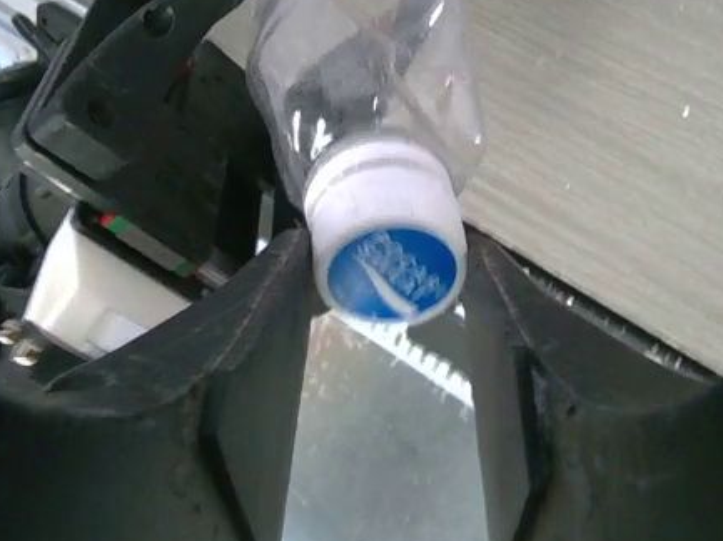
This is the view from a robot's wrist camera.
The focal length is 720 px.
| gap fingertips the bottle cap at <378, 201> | 1.2 cm |
